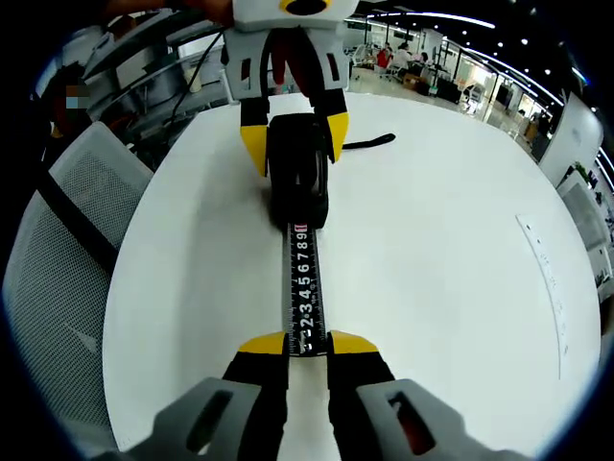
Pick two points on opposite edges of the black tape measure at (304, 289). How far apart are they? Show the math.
True span ≈ 2.1 cm
Edges: (290, 290), (321, 289)
Span in pixels = √((321 − 290)² + (290 − 289)²) = 31 px
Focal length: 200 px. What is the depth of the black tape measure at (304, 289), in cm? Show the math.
Depth = focal length × true span / span in pixels = 200 × 2.1 / 31 = 13.5 cm
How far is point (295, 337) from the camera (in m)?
0.113
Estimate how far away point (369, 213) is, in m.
0.192
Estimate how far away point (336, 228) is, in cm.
18.3
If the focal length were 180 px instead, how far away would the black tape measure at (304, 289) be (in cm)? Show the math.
Depth = focal length × true span / span in pixels = 180 × 2.1 / 31 = 12.2 cm
